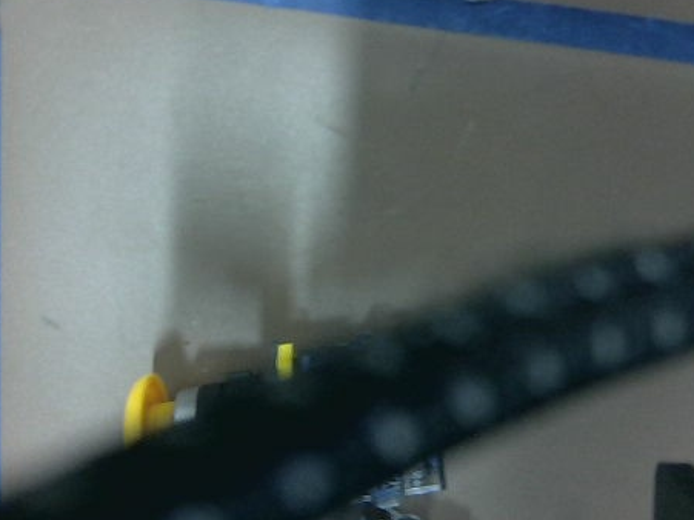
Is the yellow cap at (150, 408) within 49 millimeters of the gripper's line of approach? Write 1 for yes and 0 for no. 0
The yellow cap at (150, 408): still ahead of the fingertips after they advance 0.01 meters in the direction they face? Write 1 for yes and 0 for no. 1
